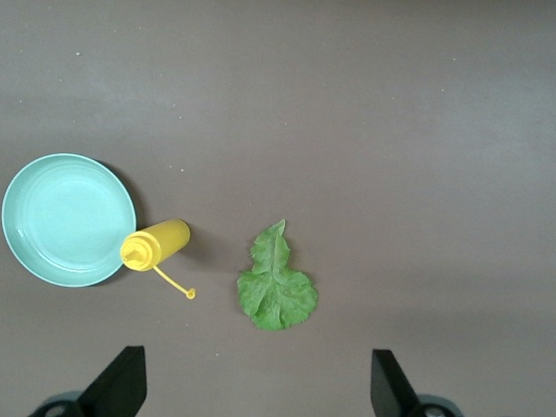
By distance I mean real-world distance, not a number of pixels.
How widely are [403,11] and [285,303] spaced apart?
1.507 feet

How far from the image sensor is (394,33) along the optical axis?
55.0 cm

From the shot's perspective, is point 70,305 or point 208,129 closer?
point 208,129

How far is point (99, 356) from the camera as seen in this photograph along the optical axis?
61.9 cm

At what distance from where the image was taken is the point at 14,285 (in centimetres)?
61.1

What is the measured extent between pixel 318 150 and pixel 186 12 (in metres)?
0.273

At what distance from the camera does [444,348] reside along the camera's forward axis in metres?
0.596

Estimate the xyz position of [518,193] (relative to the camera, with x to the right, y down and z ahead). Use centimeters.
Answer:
(36.2, -2.3, 56.8)

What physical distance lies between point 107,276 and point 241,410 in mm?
305

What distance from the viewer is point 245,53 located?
56.0cm

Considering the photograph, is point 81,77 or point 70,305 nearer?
point 81,77

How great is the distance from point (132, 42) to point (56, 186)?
0.242 metres

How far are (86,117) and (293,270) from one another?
384 millimetres

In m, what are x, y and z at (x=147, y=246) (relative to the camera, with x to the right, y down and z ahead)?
(-0.149, 0.043, 0.443)

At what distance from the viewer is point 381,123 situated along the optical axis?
1.850 feet

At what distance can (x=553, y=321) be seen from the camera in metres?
0.586

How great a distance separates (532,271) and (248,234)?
441 millimetres

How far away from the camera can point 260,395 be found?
0.617 metres

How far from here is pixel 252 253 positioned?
22.98 inches

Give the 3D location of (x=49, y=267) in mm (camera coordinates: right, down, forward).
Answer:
(-349, 90, 590)

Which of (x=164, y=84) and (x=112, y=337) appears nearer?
(x=164, y=84)
